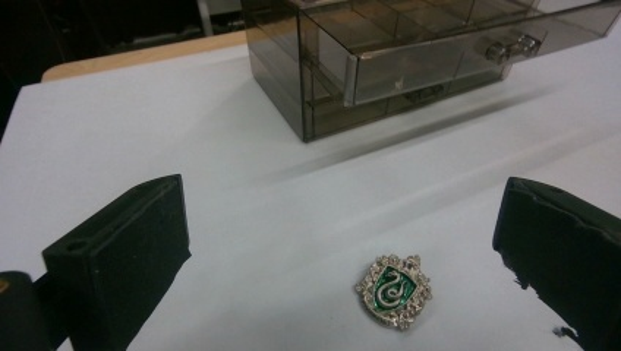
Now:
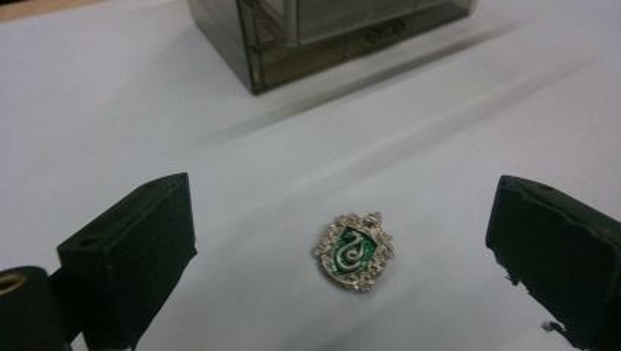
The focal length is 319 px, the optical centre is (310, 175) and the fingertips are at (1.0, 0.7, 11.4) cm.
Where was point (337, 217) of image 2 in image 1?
[379, 257]
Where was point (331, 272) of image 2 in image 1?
[372, 308]
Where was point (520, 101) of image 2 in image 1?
[555, 161]
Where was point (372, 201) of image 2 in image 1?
[412, 244]
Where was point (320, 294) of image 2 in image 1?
[360, 329]
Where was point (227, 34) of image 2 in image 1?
[285, 89]
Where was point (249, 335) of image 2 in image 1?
out of view
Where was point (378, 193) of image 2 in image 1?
[418, 238]
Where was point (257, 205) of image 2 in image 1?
[304, 241]
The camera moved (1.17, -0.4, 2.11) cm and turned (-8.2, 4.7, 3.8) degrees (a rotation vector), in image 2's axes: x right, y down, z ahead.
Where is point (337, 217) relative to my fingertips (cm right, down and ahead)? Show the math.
Same point in image 1: (379, 257)
Lens distortion: small
Corrected for the turn = (379, 257) rotated by (8.2, -4.7, -3.8) degrees = (354, 205)
Shift in x = 354 - 337 = 17 px
Pixels from centre = 354 - 310 = 44 px
Depth = (focal length * move right - pixels from centre * move ahead) / shift = (319 * 1.17 - 44 * 2.11) / 17 = (373.23 - 92.84) / 17 = 280.39 / 17 = 16.5 cm
Right of the camera = (x - centre x) * depth / focal length = (337 - 310) * 16.5 / 319 = 1.4 cm
Down from the camera = (y - centre y) * depth / focal length = (217 - 175) * 16.5 / 319 = 2.2 cm
From the fingertips = (right, down, depth) - fingertips = (1.4, 2.2, 16.5) - (1.0, 0.7, 11.4) = (0.4, 1.5, 5.1) cm
Between the fingers? no
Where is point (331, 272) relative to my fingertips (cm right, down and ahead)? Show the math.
Same point in image 1: (372, 308)
Lens distortion: small
Corrected for the turn = (372, 308) rotated by (8.2, -4.7, -3.8) degrees = (350, 253)
Shift in x = 350 - 331 = 19 px
Pixels from centre = 350 - 310 = 40 px
Depth = (focal length * move right - pixels from centre * move ahead) / shift = (319 * 1.17 - 40 * 2.11) / 19 = (373.23 - 84.4) / 19 = 288.83 / 19 = 15.2 cm
Right of the camera = (x - centre x) * depth / focal length = (331 - 310) * 15.2 / 319 = 1.0 cm
Down from the camera = (y - centre y) * depth / focal length = (272 - 175) * 15.2 / 319 = 4.6 cm
From the fingertips = (right, down, depth) - fingertips = (1.0, 4.6, 15.2) - (1.0, 0.7, 11.4) = (0.0, 3.9, 3.8) cm
Between the fingers? no
